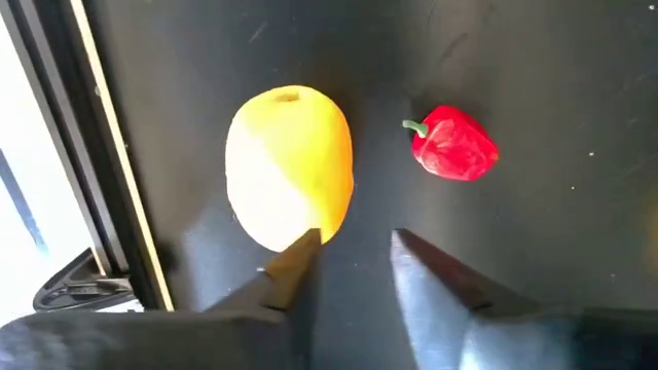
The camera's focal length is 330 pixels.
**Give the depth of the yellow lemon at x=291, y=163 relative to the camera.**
Along the camera's viewing axis, the yellow lemon at x=291, y=163 is 11.5 centimeters out.

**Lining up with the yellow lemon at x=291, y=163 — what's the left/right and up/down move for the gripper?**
To line the gripper up with the yellow lemon at x=291, y=163, it should move 2.4 centimeters left and 2.4 centimeters up.

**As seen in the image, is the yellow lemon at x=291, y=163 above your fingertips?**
Yes.

